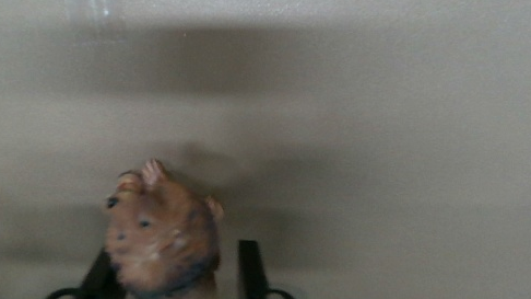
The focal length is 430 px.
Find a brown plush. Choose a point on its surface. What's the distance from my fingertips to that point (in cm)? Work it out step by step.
Where the fingertips would meet: at (181, 263), depth ≈ 16.4 cm
Brown plush: at (162, 243), depth ≈ 12.3 cm
Forward = object depth − fingertip depth = 12.3 − 16.4 = -4.1 cm
Right of the fingertips ≈ -0.3 cm
Down from the fingertips ≈ -2.2 cm
Distance = √(forward² + right² + down²) = √((-4.1)² + (-0.3)² + (-2.2)²) = 4.7 cm
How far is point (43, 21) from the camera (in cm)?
17.3
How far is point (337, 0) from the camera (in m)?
0.166
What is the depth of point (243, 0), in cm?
16.8
